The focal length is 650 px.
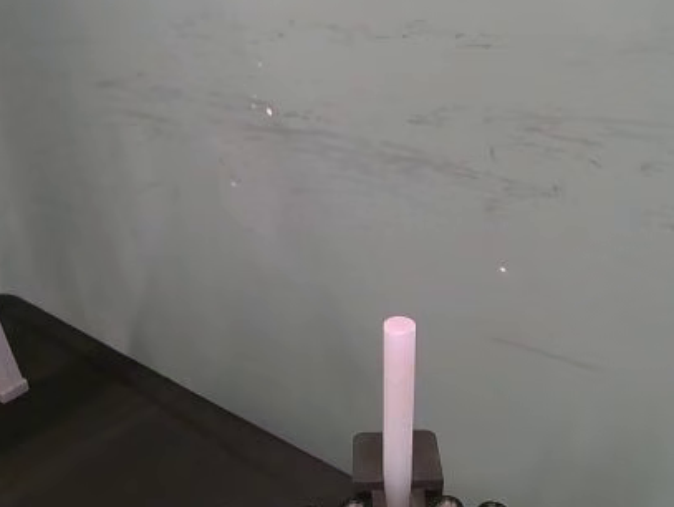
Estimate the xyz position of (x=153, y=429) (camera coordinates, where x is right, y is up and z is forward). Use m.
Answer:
(-0.161, -0.154, 0.586)

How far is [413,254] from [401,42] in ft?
0.78

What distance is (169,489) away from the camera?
522mm

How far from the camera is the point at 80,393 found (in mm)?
638

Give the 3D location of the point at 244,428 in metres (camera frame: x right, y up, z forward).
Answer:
(-0.081, -0.152, 0.581)

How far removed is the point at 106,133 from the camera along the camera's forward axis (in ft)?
3.46

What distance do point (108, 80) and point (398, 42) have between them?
538 mm

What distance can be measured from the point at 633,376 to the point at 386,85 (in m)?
0.39

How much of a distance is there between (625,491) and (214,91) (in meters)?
0.68

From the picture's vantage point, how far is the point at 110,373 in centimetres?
66.3

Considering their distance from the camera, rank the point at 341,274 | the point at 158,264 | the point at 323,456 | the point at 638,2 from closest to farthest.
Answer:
the point at 638,2, the point at 341,274, the point at 323,456, the point at 158,264

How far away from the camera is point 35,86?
1139mm

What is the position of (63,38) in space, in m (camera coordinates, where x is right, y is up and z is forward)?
(-0.437, 0.344, 1.032)

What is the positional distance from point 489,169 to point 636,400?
271 mm

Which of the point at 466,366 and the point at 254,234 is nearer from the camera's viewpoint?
the point at 466,366

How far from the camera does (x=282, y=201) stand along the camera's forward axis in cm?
85.5

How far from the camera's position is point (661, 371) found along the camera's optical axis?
0.62 meters

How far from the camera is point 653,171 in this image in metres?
0.55

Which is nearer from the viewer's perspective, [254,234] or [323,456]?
[254,234]

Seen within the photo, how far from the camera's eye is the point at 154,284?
113.9cm

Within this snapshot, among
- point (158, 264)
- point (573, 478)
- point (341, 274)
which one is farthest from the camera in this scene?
point (158, 264)

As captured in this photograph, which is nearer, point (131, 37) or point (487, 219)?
point (487, 219)

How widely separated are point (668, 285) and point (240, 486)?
40.8 centimetres
